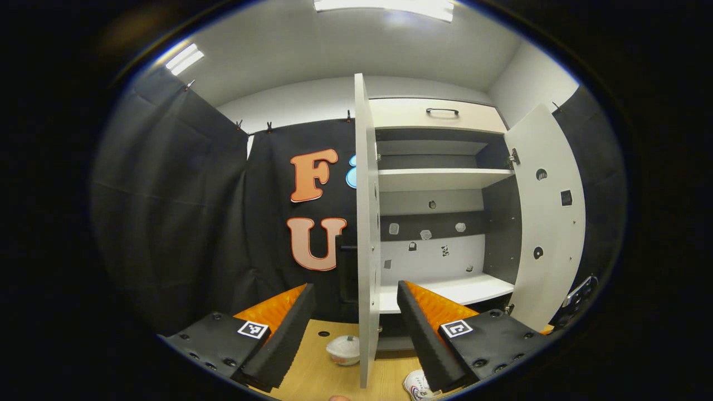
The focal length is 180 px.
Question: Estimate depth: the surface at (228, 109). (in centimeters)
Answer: 193.5

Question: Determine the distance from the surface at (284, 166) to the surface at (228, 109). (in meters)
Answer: 2.426

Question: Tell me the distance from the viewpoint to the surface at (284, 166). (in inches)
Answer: 37.1

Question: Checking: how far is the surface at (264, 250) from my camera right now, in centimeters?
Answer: 86.1

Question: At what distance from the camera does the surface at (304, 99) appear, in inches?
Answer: 69.5

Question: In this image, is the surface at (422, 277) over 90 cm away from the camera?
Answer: No

